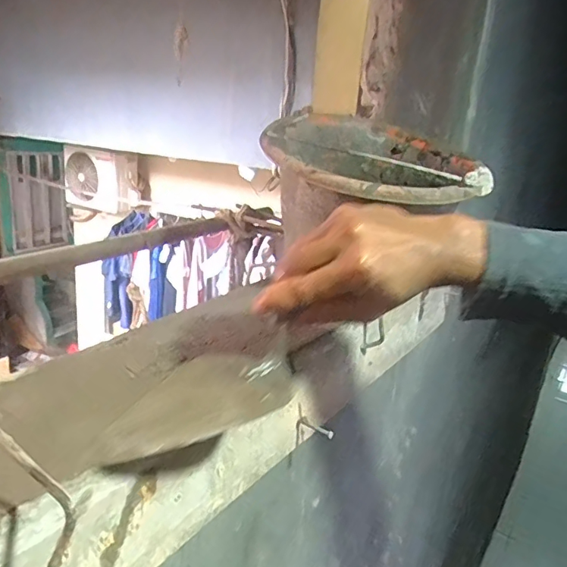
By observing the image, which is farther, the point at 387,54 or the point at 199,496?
the point at 387,54

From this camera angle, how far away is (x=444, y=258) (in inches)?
14.10

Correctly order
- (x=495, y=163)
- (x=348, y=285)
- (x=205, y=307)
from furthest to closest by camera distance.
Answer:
(x=495, y=163) > (x=205, y=307) > (x=348, y=285)

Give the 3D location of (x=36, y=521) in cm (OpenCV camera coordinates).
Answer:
(-12.8, 12.3, 25.9)

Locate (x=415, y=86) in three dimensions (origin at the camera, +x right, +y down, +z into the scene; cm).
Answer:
(17.8, -26.5, 67.4)

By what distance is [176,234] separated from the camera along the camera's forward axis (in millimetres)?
692

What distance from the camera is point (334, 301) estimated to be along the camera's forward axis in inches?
13.64

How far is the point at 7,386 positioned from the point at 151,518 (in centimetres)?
13.4

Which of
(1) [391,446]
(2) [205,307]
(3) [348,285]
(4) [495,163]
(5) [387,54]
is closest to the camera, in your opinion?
(3) [348,285]

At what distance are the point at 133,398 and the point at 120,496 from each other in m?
0.07

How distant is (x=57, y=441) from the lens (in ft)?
0.98

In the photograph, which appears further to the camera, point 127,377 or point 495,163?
point 495,163

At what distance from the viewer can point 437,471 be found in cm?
134.3

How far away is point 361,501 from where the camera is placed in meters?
0.79

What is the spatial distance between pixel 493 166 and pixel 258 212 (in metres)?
0.56

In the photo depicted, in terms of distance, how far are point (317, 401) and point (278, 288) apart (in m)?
0.21

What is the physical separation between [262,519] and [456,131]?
1.932ft

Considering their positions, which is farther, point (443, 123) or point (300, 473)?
point (443, 123)

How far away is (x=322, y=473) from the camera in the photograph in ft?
1.90

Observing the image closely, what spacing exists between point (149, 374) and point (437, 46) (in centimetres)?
50.2

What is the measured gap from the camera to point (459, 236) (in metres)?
0.37

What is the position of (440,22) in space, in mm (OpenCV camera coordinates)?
(206, -344, 657)

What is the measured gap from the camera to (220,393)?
0.34 meters
